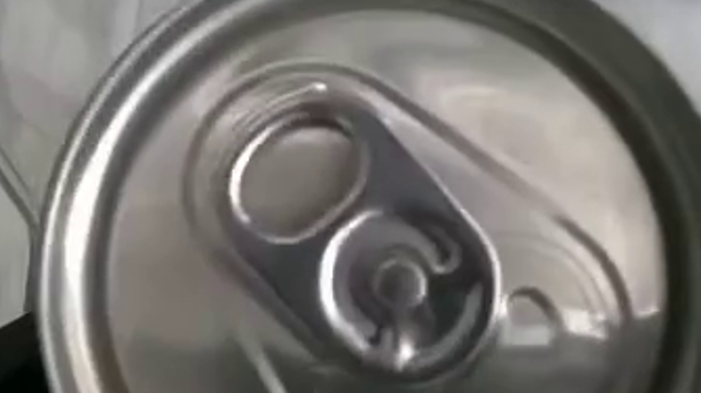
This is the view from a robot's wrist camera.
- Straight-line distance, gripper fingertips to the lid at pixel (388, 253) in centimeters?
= 4
